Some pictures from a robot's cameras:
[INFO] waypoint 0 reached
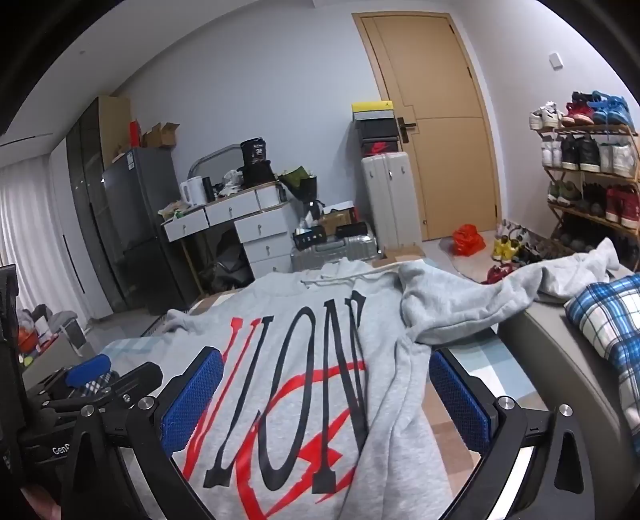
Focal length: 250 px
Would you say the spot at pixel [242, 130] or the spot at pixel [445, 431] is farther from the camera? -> the spot at pixel [242, 130]
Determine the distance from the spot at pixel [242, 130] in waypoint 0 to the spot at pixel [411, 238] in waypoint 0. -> 1.52 metres
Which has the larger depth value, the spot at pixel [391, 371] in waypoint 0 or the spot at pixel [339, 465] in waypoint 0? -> the spot at pixel [391, 371] in waypoint 0
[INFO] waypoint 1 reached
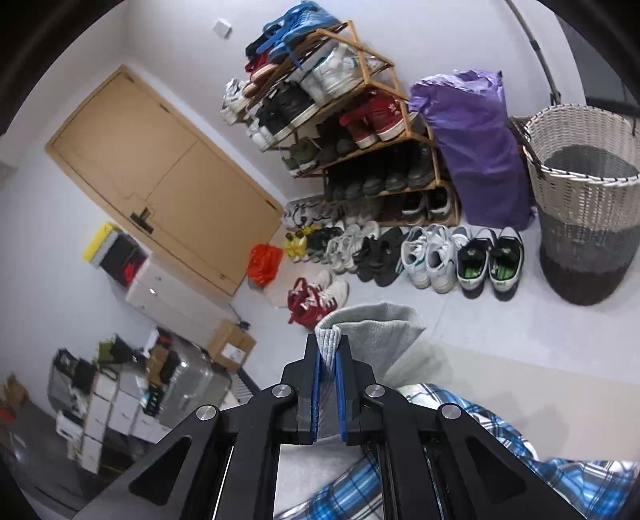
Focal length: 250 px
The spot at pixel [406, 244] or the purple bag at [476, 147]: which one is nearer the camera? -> the purple bag at [476, 147]
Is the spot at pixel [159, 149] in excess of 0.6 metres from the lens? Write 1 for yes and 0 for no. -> 1
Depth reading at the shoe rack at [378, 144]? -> 0.73 metres
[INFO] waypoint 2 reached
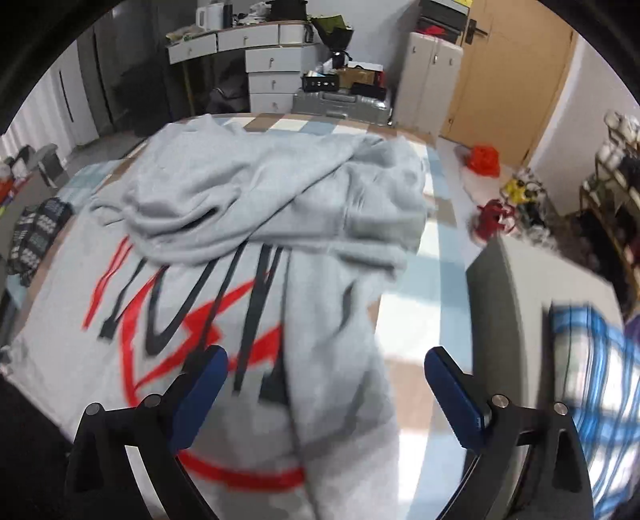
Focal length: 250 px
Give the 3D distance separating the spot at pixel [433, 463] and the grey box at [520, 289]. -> 0.20 metres
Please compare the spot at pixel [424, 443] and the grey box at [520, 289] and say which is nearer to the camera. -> the spot at pixel [424, 443]
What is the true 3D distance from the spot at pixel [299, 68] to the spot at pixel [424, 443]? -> 1.56 metres
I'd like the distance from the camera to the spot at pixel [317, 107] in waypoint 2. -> 0.98 metres
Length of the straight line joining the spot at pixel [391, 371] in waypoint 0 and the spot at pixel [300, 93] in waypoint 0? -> 1.98 metres
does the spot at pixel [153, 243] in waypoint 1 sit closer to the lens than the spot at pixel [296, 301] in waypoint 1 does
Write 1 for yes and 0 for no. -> 0
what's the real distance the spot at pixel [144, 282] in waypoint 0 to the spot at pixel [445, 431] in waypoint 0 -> 2.28 metres
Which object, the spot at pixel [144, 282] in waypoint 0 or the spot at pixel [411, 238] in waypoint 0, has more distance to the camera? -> the spot at pixel [144, 282] in waypoint 0
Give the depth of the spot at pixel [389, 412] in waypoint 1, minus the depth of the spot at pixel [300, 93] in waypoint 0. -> -1.42 metres
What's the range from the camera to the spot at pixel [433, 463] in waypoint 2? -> 0.16 metres
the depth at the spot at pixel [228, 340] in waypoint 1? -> 1.23 metres
